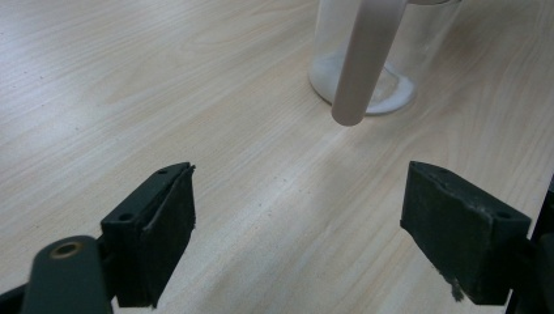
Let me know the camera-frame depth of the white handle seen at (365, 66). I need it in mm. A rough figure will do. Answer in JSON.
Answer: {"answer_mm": 129}
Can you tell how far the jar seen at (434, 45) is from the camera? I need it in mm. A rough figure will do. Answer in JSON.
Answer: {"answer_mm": 164}
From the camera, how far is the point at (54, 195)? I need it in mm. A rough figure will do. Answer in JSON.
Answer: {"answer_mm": 148}
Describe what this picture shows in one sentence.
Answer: A clear container with a whitish handle stands on a light wood-grain surface, with two dark gripper fingers in the foreground.
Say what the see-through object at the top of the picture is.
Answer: It looks like a clear pitcher or mug with a handle, only partly in view.
